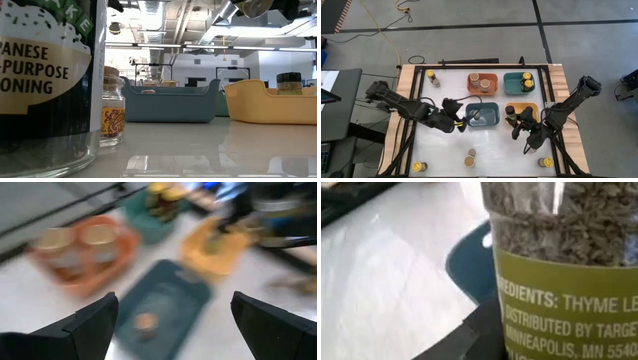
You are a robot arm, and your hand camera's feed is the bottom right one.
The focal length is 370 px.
* **depth of the thyme jar at (594, 239) (centimeters):** 5.6
* **farther one between point (447, 231) and point (529, 251):** point (447, 231)
* **foreground pick, point (470, 218) vs point (526, 217):** point (526, 217)
* **point (601, 257) distance to camera (centimeters):** 5.6
* **point (480, 296)–the thyme jar at (594, 239) distance (centimeters):** 34.1
* **point (568, 338) range from camera (centimeters):** 6.1
* **3D distance between point (447, 231) and point (526, 217) (centimeters):** 47.9
